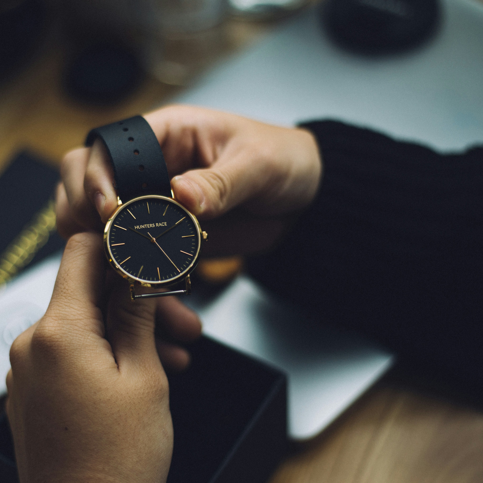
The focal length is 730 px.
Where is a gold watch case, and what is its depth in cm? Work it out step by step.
Position in the image: (147, 282)
Edge pixels: (117, 198), (181, 293)
Size in the image = sqrt((181 - 117)**2 + (293 - 198)**2) = 115 px
Actual size ~ 4.5 cm
Distance from the camera = focal length * actual size / size in the image = 730 * 4.5 / 115 = 28.6 cm
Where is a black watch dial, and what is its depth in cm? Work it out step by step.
Position in the image: (154, 240)
Edge pixels: (109, 226), (197, 253)
Size in the image = sqrt((197 - 109)**2 + (253 - 226)**2) = 92 px
Actual size ~ 3.6 cm
Distance from the camera = focal length * actual size / size in the image = 730 * 3.6 / 92 = 28.6 cm
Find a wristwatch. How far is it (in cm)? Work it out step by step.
Position in the image: (147, 213)
Edge pixels: (122, 120), (167, 294)
Size in the image = sqrt((167 - 122)**2 + (294 - 120)**2) = 180 px
Actual size ~ 7.1 cm
Distance from the camera = focal length * actual size / size in the image = 730 * 7.1 / 180 = 28.8 cm
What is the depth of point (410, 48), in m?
0.442
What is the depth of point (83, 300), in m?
0.277
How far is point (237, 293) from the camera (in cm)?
36.8
